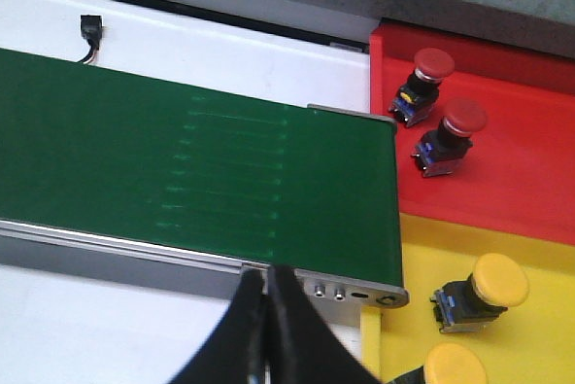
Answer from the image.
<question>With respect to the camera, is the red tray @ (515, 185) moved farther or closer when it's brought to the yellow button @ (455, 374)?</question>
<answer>closer</answer>
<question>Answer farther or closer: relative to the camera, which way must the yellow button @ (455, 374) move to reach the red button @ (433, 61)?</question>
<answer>farther</answer>
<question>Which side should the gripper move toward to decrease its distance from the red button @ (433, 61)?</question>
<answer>right</answer>
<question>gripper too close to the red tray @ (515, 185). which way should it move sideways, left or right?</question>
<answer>left</answer>
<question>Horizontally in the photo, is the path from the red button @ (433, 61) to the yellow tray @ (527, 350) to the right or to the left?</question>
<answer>right</answer>
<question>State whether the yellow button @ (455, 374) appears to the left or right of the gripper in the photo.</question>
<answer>right</answer>
